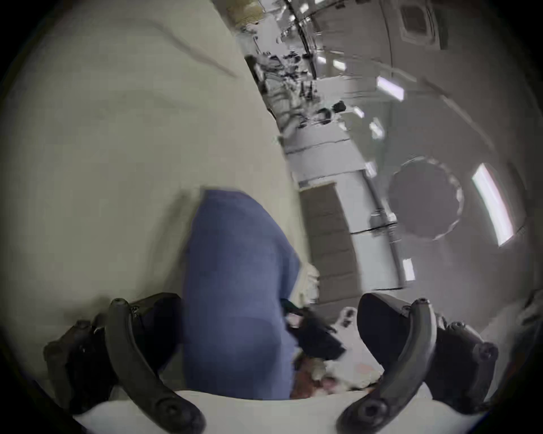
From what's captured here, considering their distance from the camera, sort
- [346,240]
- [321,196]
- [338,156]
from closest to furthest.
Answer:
[346,240] → [321,196] → [338,156]

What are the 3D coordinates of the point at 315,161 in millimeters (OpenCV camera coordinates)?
(905, -1167, 3113)

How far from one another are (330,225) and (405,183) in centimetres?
99.6

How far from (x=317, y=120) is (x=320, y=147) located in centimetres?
116.2

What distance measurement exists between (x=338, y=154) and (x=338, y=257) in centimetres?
274.0

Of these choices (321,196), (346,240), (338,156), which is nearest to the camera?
(346,240)

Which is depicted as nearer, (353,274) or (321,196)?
(353,274)

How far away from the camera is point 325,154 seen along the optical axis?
3151 mm

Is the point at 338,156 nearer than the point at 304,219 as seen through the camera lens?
No

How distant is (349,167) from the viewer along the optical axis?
280.6 centimetres

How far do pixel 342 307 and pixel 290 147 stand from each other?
3.48m

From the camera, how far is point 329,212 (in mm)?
1240

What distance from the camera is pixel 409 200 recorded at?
122.8cm

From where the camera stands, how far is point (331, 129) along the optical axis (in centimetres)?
353.7

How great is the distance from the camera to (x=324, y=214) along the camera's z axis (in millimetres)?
1244

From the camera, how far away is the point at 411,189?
1.21 meters

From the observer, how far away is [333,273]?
38.64 inches

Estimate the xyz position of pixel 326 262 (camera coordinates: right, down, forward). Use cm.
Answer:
(37.4, 30.5, 103.5)

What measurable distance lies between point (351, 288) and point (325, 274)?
0.20 meters

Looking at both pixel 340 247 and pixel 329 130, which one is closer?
pixel 340 247

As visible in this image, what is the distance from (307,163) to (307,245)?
2.43 metres

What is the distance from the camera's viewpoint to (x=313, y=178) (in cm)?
289.0

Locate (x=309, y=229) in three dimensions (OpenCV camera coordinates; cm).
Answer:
(28.6, 8.9, 120.7)
